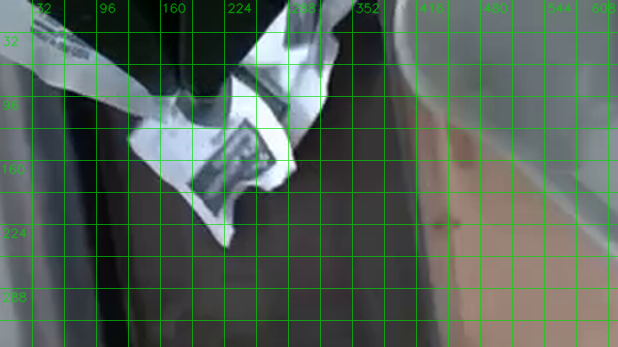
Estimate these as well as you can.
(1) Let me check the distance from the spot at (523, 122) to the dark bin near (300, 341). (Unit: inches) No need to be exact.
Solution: roughly 4 inches
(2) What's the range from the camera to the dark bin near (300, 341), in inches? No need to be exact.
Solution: roughly 10 inches
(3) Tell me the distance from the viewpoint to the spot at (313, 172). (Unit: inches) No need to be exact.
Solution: roughly 10 inches
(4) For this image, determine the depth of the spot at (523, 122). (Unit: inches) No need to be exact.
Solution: roughly 9 inches
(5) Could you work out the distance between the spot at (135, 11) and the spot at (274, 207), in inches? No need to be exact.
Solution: roughly 7 inches
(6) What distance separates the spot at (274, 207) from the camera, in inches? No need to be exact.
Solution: roughly 10 inches
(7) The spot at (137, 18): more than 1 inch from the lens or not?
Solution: yes
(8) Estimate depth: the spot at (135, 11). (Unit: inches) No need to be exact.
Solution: roughly 3 inches
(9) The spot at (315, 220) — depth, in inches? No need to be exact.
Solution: roughly 10 inches
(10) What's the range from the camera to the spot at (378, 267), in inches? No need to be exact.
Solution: roughly 9 inches
